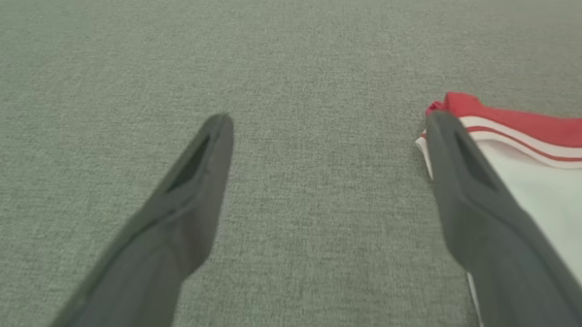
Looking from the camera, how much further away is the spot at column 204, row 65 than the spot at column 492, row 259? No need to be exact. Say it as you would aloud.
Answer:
Two hundred twenty-one millimetres.
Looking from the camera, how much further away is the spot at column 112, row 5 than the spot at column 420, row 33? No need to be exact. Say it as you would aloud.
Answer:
Fifty-five millimetres.
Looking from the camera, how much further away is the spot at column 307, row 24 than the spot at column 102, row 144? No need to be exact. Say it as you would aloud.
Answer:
Eighty-nine millimetres.
